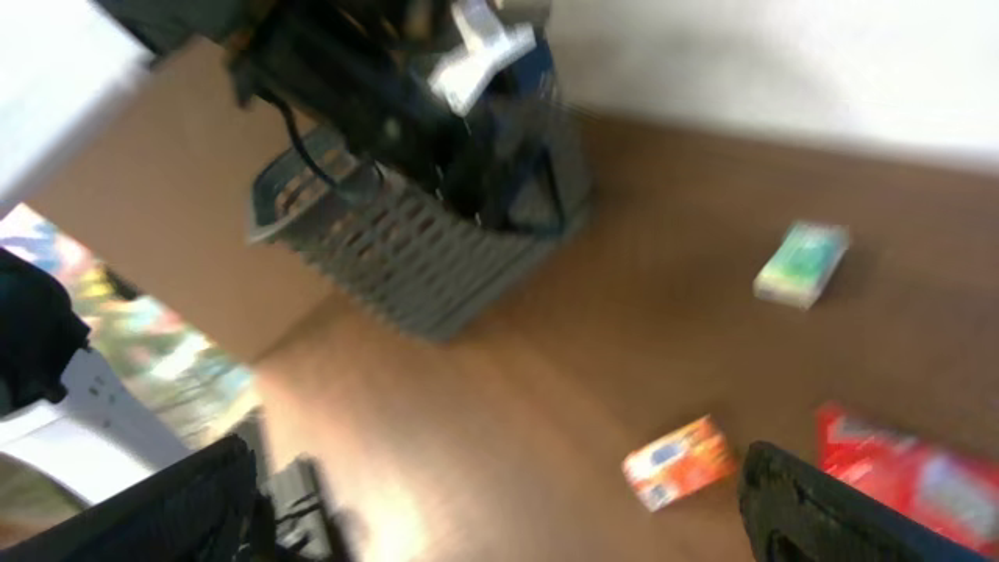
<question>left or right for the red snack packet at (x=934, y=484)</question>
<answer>Going by the photo, right.</answer>
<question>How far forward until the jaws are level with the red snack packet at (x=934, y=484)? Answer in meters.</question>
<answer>Something like 0.159 m.</answer>
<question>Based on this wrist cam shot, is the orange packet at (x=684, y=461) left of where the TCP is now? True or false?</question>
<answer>false</answer>
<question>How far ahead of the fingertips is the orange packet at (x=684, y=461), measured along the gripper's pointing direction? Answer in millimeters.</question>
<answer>Roughly 226 mm.</answer>
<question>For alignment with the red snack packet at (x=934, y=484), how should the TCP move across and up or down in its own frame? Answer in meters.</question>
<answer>You'd move 0.269 m to the right and 0.172 m down.</answer>
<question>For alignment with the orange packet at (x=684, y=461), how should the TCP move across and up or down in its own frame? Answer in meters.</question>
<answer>In the end effector's frame, pointing the fingers straight at the orange packet at (x=684, y=461) calls for a shift of 0.145 m to the right and 0.220 m down.</answer>
